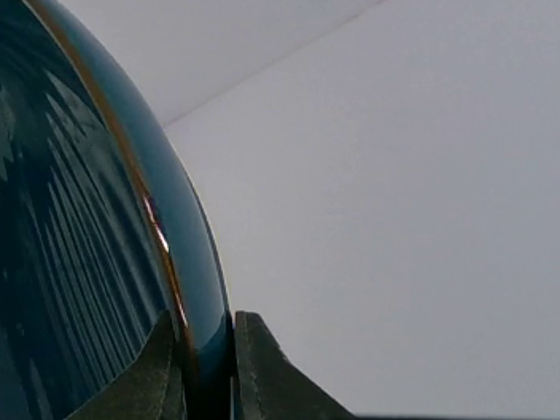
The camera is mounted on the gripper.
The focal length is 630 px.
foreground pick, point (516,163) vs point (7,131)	point (7,131)
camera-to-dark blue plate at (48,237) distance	17.6 cm
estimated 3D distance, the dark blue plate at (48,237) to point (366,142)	38.6 cm
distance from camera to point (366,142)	53.1 cm
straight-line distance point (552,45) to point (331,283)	24.3 cm
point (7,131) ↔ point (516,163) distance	38.9 cm
